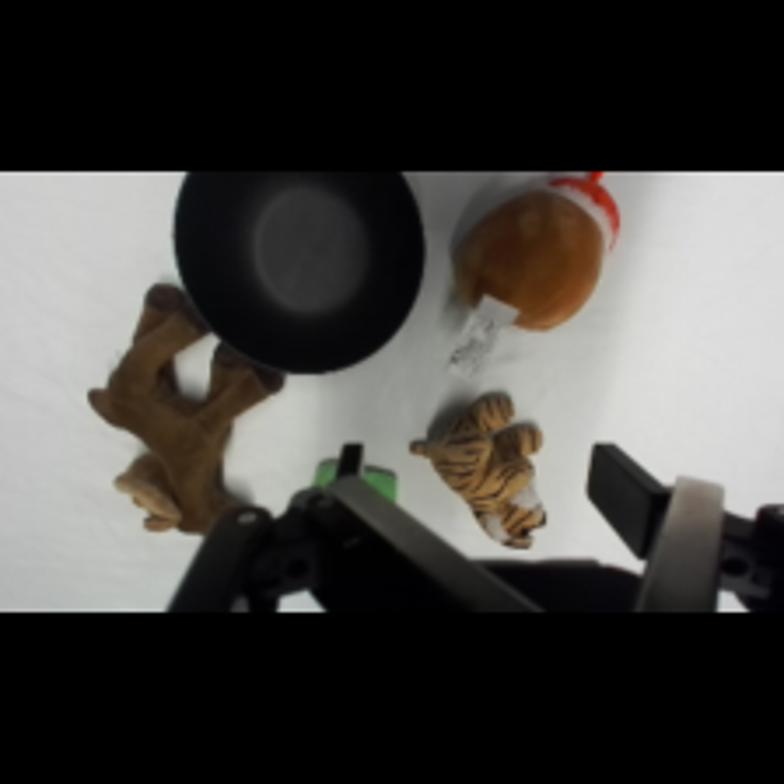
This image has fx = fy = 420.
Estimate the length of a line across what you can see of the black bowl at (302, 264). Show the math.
Physical size ≈ 17.1 cm
Edge pixels: (180, 273), (421, 273)
Size in pixels = 421 − 180 = 241 px
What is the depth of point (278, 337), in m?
0.344
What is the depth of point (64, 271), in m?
0.353
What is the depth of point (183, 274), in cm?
29.5
